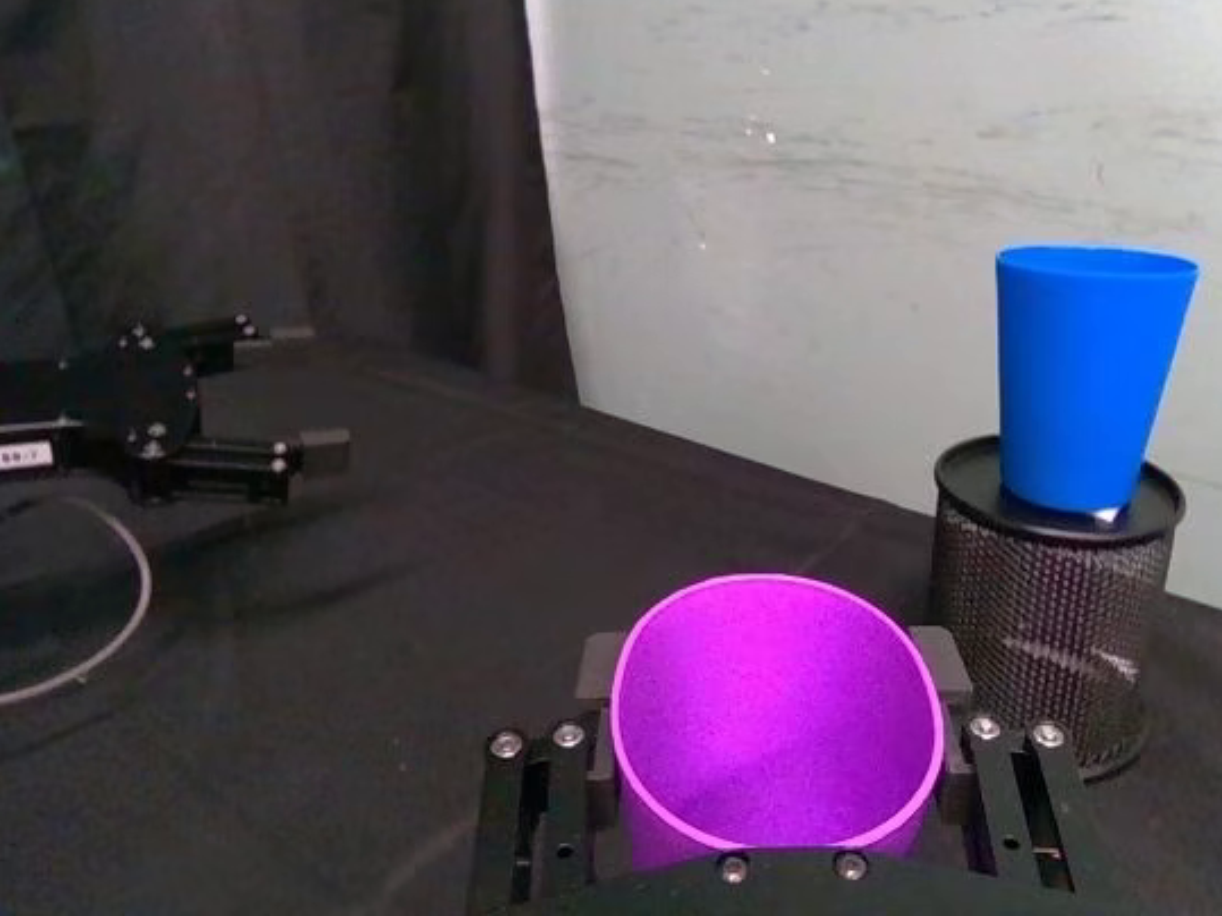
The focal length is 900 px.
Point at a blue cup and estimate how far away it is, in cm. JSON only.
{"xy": [1091, 316], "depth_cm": 27.1}
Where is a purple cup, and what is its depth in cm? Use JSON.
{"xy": [778, 710], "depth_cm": 16.9}
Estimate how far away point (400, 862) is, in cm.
27.6
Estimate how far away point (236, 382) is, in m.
0.72
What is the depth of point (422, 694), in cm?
35.3
